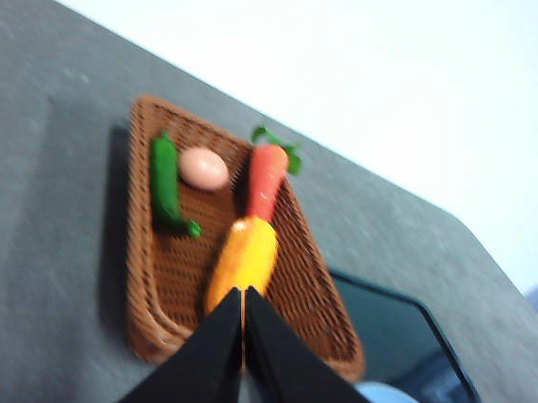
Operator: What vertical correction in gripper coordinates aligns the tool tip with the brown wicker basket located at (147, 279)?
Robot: For the arm to point straight at the brown wicker basket located at (147, 279), its up/down shift in the gripper's frame is 67 millimeters down.
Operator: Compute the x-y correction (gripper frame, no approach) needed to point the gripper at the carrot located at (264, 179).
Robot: To line the gripper up with the carrot located at (264, 179) in its own frame, it should move 22 millimeters right and 76 millimeters down.
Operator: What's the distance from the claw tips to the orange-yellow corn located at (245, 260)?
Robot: Roughly 223 millimeters.
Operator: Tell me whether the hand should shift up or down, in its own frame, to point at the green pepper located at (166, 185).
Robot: In the end effector's frame, the vertical direction toward the green pepper located at (166, 185) is down.
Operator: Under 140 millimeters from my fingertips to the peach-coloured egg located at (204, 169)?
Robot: No
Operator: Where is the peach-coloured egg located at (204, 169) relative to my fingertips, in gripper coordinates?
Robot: Measured from the fingertips in the tool frame, the peach-coloured egg located at (204, 169) lies 42 millimeters left, 61 millimeters down and 325 millimeters forward.
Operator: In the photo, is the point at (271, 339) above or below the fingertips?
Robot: In the photo, the point at (271, 339) is below the fingertips.
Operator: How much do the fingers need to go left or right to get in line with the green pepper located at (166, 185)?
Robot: 72 millimeters left to line up with the green pepper located at (166, 185).
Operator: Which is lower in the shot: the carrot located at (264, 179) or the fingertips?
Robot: In the shot, the fingertips appear lower than the carrot located at (264, 179).
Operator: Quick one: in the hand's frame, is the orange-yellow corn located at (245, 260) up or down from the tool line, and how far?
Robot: For the arm to point straight at the orange-yellow corn located at (245, 260), its up/down shift in the gripper's own frame is 99 millimeters down.
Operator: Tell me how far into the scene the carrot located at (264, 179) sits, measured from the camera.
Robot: That's 468 millimeters.
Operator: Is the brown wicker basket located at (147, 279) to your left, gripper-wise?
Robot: Yes
